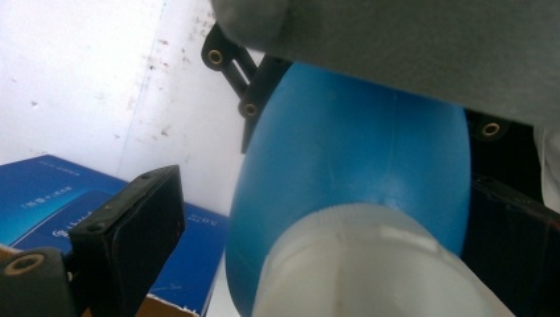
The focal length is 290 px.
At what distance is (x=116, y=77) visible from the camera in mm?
330

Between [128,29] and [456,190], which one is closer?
[456,190]

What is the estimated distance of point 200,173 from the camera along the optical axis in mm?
358

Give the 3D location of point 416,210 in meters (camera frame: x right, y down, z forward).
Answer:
(0.031, 0.012, 0.066)

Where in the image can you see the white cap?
(357, 263)

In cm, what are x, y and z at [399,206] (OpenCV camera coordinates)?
(2.7, 1.1, 6.4)

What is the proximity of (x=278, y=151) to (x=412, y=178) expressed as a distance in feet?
0.107

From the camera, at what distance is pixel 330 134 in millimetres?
67

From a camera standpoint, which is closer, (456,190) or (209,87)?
(456,190)

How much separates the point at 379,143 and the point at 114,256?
0.213 ft

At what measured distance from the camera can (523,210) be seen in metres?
0.064

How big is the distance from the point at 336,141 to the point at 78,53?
373 millimetres

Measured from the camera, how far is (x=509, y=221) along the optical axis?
67 mm

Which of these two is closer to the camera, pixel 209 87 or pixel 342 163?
pixel 342 163

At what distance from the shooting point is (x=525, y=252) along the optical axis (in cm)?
6.4

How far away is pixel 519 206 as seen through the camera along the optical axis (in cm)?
6.5

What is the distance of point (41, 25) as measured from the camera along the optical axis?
318mm

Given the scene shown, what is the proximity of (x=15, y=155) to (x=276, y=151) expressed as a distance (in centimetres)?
43.0
